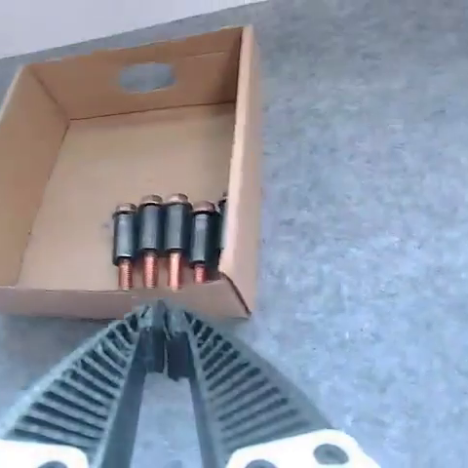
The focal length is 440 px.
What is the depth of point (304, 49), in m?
0.352
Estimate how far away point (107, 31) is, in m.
0.446
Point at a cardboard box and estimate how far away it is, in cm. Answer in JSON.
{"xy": [77, 145], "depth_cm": 38.0}
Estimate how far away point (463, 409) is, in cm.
21.2
